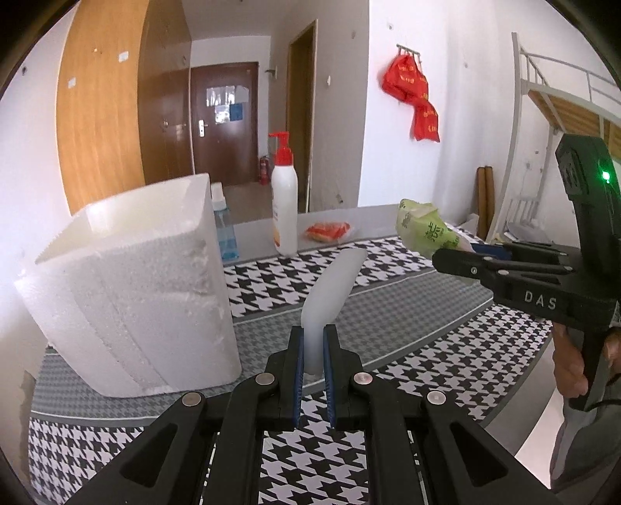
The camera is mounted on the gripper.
- How far from the camera would you say the foam box at pixel x=127, y=287 is, in centimetres?
- 11.5 cm
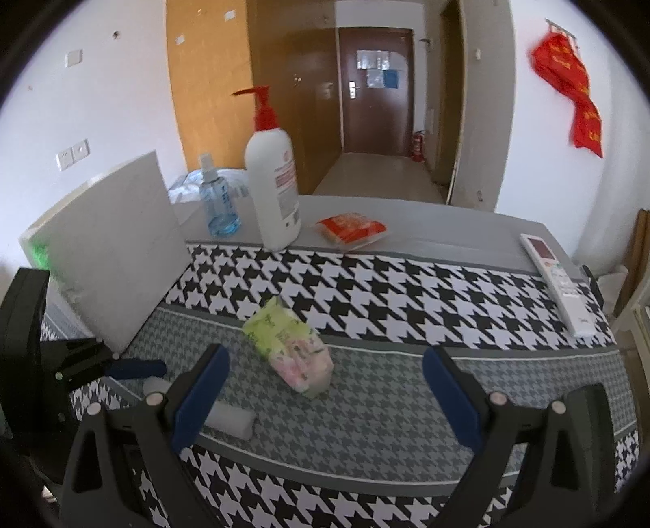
- How far from the camera would you say the pump bottle at pixel x=272, y=179 is, in centimetres?
- 25.1 cm
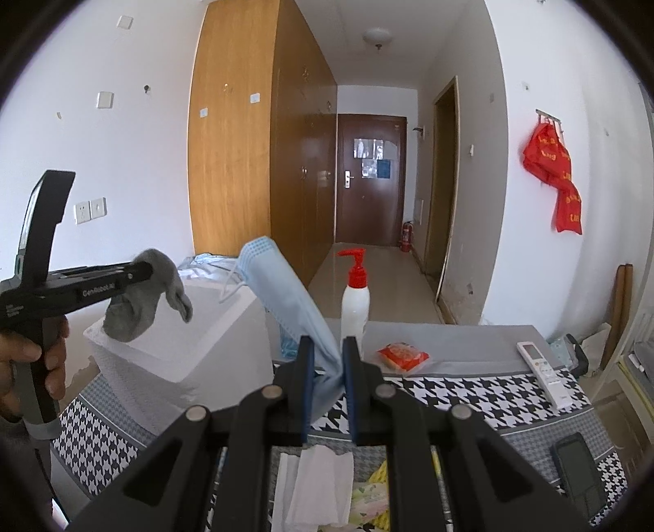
- How far from the camera would you say the sock at pixel x=139, y=295 is, in centimetres?
- 20.0 cm
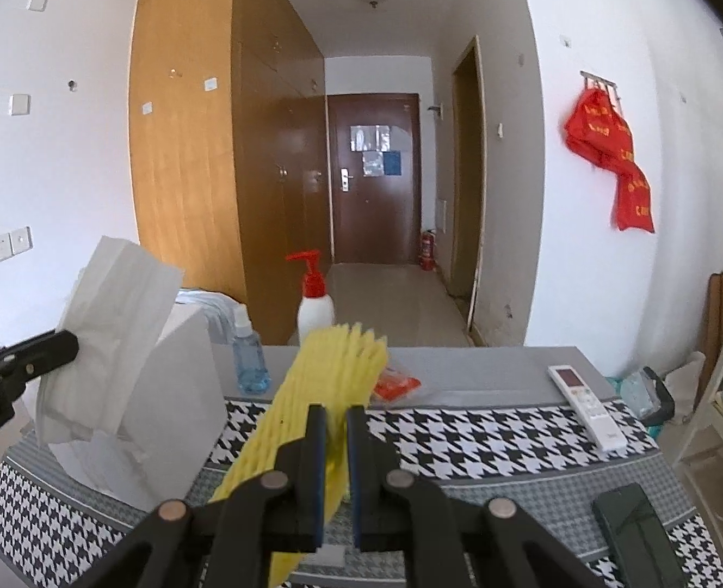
- How far from the camera would you say the white remote control at pixel x=588, y=406 is, in centimetres?
- 36.1 cm
